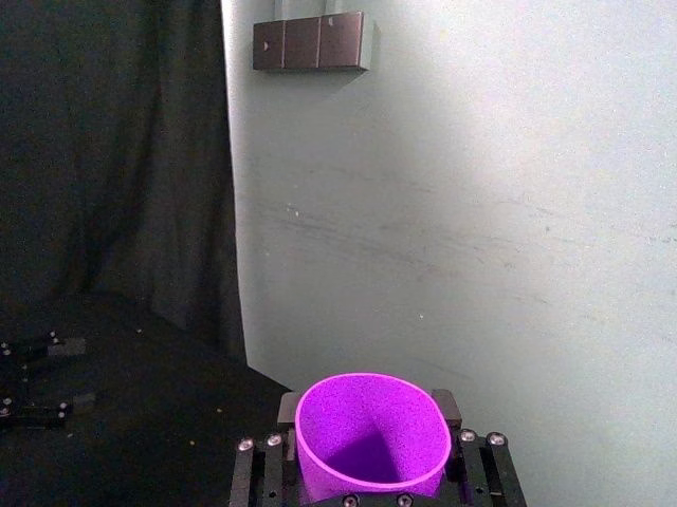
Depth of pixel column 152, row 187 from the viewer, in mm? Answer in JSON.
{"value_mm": 912}
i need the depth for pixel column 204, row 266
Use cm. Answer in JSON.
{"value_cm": 97.3}
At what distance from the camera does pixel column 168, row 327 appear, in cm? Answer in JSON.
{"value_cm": 74.5}
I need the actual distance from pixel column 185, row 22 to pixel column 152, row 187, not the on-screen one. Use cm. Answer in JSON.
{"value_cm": 34.9}
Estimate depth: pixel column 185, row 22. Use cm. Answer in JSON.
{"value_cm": 85.0}
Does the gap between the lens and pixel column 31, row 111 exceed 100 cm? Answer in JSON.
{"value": false}
